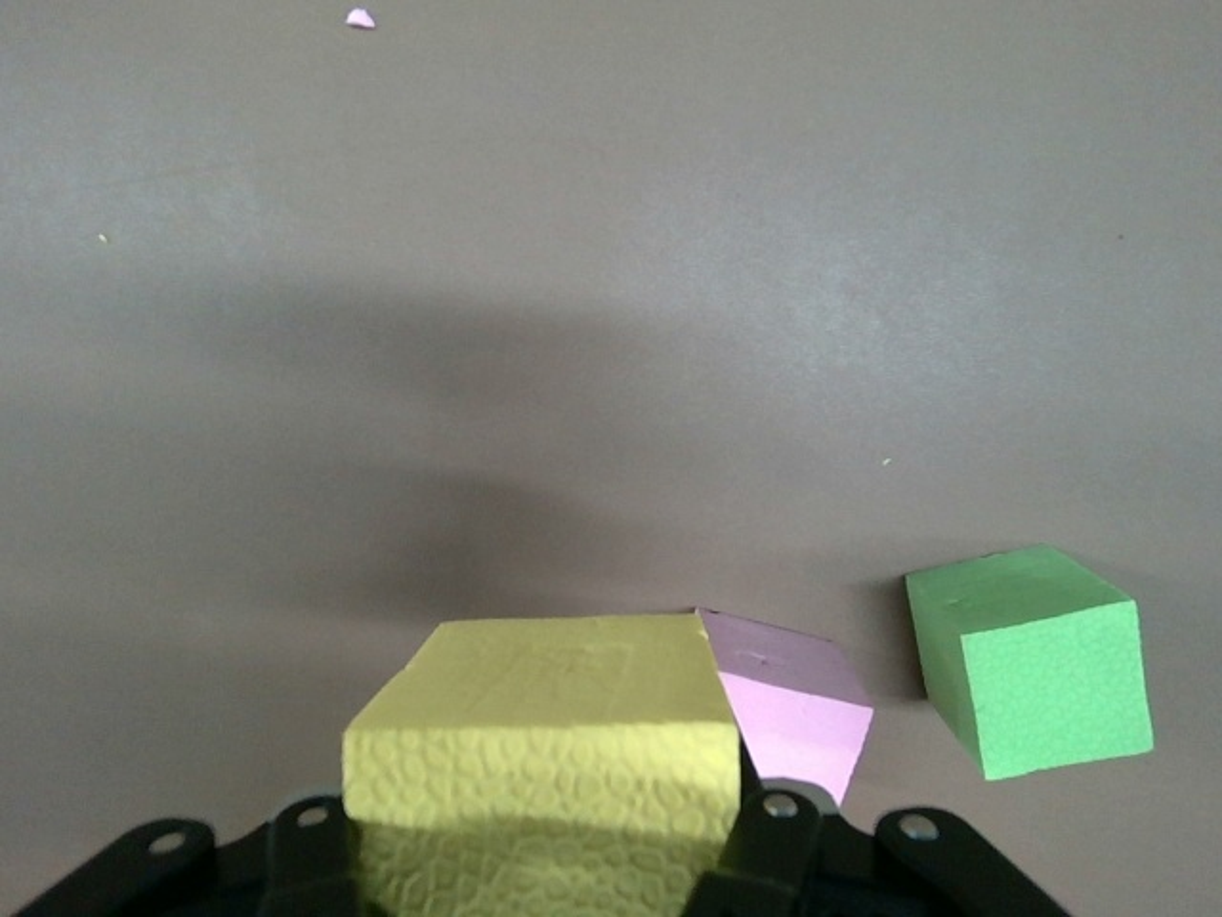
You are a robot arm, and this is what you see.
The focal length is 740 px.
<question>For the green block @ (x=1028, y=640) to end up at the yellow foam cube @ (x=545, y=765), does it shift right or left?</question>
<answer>left</answer>
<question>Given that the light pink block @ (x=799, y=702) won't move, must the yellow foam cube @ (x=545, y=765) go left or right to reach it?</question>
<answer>right</answer>
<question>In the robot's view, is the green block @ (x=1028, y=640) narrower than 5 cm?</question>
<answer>nope</answer>
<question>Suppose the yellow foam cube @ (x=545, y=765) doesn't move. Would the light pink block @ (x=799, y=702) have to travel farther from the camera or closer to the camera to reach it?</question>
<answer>closer</answer>
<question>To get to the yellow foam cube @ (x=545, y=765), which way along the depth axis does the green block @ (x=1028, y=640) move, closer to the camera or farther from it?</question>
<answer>closer</answer>
